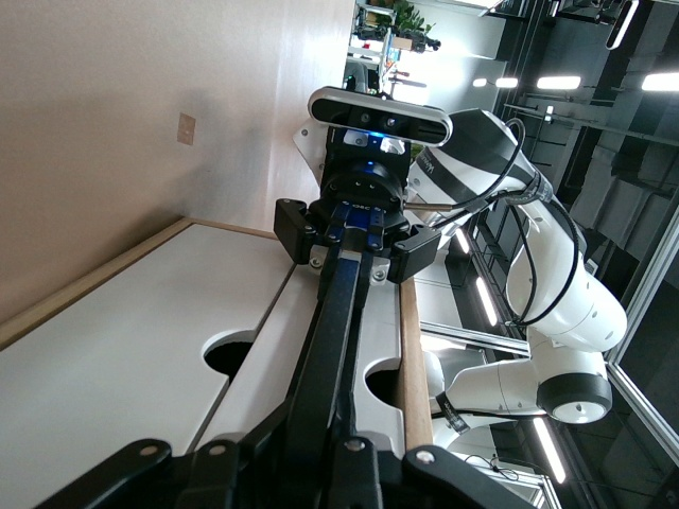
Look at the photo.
Estimate, in the real 3D scene, the distance from the bar at 337,338 to the white panel at 126,360. Report lengths in m. Return JSON. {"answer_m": 0.107}
Estimate, in the real 3D scene, the distance from the surface at 303,480 to the surface at 136,319. Report lengths in m. Return JSON. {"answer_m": 0.156}
Estimate, in the real 3D scene, the distance from the surface at 57,45 to the surface at 423,249. Report lengths in m. Return JSON. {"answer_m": 0.249}
Estimate, in the real 3D scene, the distance from the surface at 267,21 to the surface at 67,431. Report lengths in m. Return JSON. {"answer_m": 0.490}
Which of the surface at 136,319 and the white panel at 126,360 is at the front, depth-wise? Return JSON. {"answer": "white panel at 126,360"}
